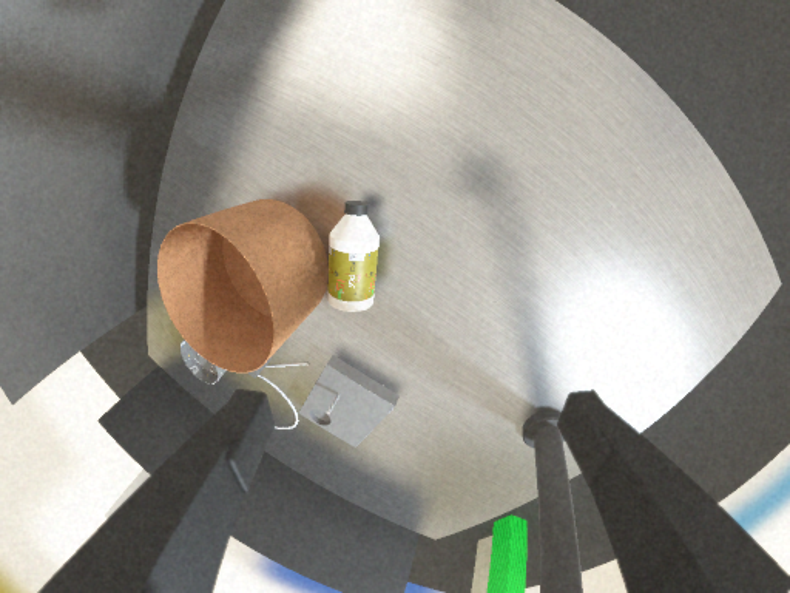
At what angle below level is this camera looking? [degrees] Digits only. 61
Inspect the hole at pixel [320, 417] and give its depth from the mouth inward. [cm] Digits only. 1.3
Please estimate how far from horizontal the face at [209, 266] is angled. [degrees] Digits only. 89
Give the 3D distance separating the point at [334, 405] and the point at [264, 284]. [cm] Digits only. 27.8
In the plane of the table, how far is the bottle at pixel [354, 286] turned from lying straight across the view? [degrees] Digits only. 84
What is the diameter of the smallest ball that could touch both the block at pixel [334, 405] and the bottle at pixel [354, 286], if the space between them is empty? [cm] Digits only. 13.4
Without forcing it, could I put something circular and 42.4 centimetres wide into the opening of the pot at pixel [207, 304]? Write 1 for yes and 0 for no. 0
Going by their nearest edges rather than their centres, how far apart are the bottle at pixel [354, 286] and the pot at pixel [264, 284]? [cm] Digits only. 1.7
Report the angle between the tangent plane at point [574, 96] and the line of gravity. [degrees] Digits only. 90
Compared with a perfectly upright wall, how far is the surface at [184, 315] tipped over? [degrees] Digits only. 0
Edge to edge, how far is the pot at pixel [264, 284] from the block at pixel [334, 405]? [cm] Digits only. 8.4
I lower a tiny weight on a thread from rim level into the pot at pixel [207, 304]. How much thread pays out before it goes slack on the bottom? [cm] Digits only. 14.8
